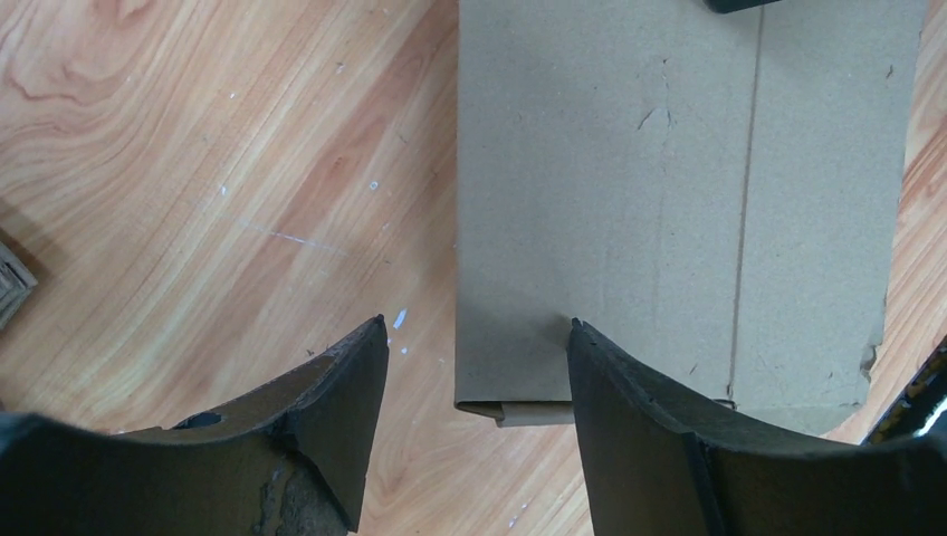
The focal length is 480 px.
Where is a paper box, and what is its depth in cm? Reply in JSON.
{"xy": [670, 201], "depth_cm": 14.7}
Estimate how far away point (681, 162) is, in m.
0.146
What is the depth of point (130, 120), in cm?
17.6
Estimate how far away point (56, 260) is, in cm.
17.9
